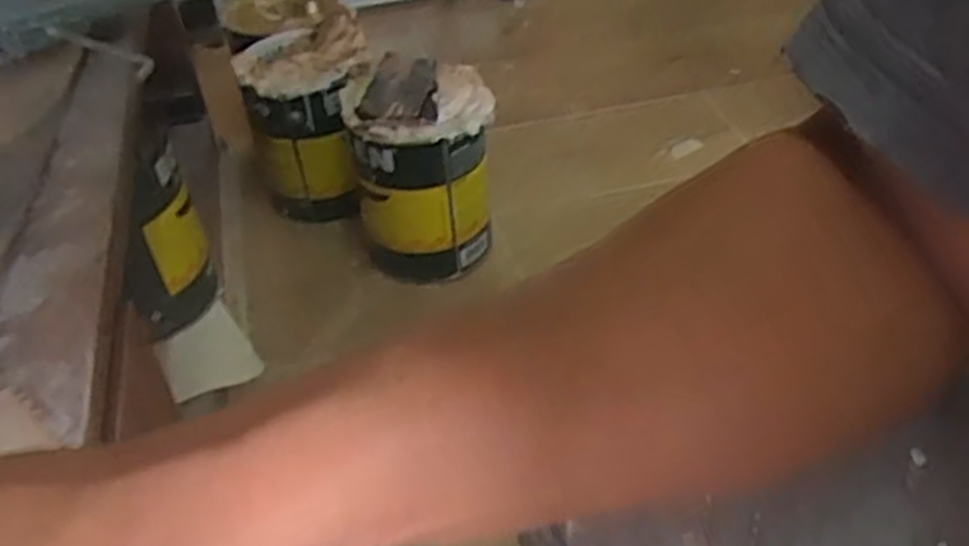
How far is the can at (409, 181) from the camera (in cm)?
102.1
